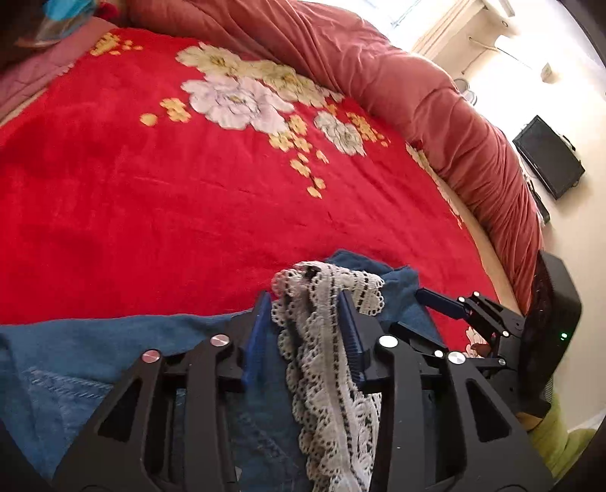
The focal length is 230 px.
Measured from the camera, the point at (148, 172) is 14 cm away.
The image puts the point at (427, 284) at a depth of 25 cm.
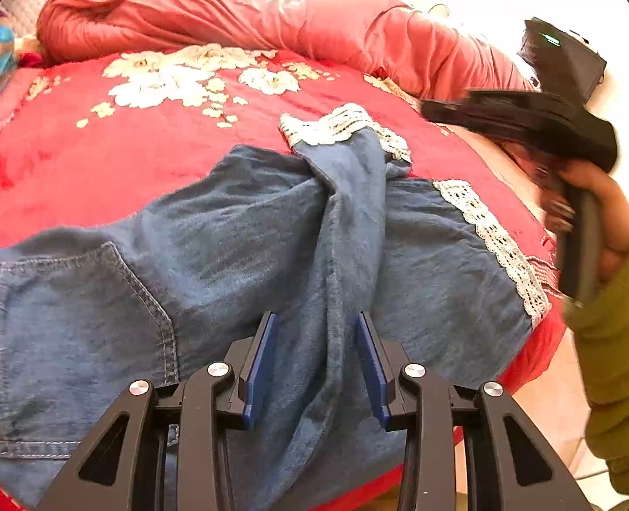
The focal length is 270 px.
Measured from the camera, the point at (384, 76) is 58 cm away.
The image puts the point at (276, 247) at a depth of 14 cm.
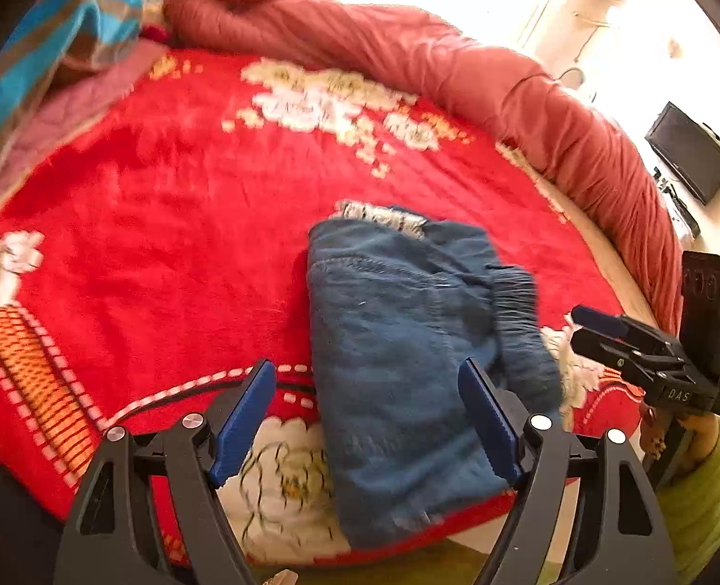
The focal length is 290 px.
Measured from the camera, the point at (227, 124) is 27 cm away.
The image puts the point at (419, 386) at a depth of 13 cm.
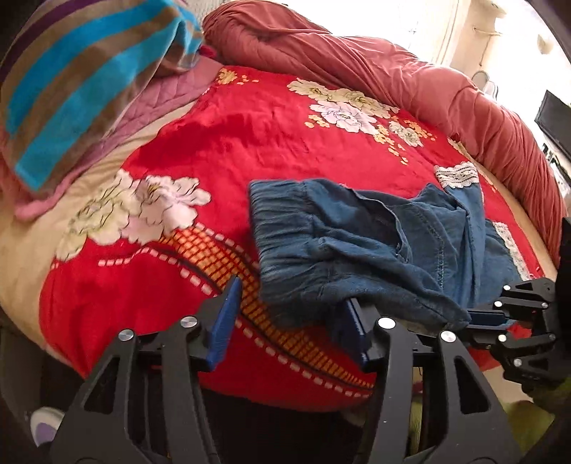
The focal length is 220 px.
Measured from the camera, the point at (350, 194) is 17 cm away.
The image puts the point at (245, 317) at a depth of 13 cm.
